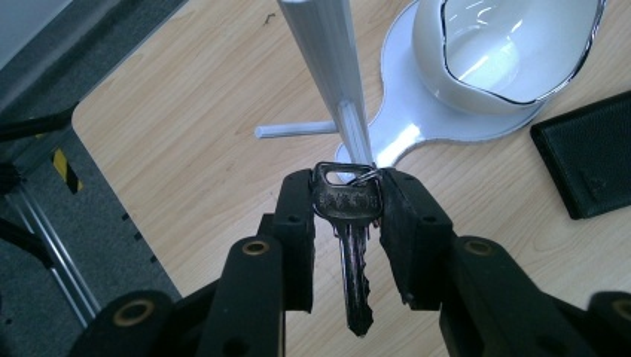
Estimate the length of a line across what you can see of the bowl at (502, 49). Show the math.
Real size ≈ 12.6 cm
Opposite edges: (415, 57), (585, 57)
Size in the image = 585 - 415 = 170 px
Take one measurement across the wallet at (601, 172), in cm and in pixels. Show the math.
Real size ≈ 9.2 cm
Opposite edges: (579, 109), (614, 209)
Size in the image = √((614 - 579)² + (209 - 109)²) = 106 px
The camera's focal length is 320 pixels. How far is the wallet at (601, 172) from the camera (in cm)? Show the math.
Depth = focal length × real size / size in the image = 320 × 9.2 / 106 = 27.8 cm
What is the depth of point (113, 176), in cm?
39.2
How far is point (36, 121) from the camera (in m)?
1.11
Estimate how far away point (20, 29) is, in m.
1.09
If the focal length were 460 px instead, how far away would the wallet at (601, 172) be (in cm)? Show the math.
Depth = focal length × real size / size in the image = 460 × 9.2 / 106 = 39.9 cm
